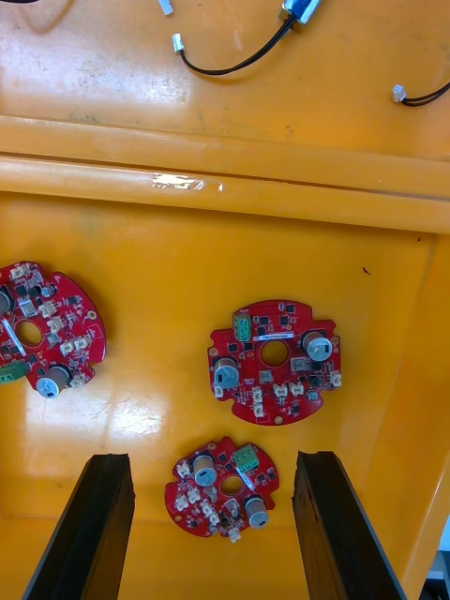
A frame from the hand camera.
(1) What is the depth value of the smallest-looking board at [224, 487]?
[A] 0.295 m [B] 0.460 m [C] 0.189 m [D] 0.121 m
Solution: [A]
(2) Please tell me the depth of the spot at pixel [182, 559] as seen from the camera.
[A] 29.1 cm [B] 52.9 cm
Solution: [A]
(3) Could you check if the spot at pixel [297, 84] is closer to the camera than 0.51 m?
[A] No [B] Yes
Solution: [B]
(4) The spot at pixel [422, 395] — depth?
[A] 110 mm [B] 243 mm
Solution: [B]
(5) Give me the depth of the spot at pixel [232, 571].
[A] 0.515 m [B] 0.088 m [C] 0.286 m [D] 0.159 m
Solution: [C]
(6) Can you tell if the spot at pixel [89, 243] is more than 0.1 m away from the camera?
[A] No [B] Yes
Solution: [B]
